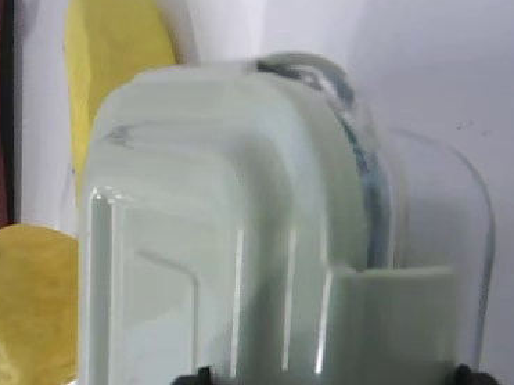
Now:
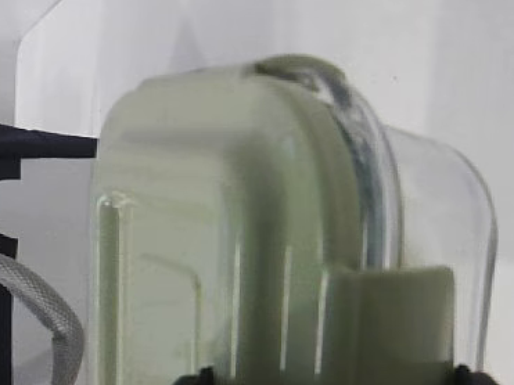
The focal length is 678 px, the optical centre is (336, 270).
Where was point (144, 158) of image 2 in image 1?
moved
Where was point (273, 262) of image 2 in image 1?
moved
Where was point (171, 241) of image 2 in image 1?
moved
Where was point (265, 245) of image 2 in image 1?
moved
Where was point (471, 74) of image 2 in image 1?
out of view
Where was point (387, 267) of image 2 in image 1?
moved
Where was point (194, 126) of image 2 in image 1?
moved
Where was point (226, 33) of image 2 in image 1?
out of view
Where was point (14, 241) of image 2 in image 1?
out of view
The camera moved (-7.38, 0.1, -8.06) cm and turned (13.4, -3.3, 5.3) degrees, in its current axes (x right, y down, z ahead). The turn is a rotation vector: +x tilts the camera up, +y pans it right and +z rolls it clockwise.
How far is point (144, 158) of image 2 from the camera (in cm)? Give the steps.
In image 1: it moved, so can't triangulate
Depth by eye ≈ 12.8 cm
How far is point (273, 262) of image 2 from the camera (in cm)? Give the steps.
In image 1: it moved, so can't triangulate
Depth by eye ≈ 9.9 cm
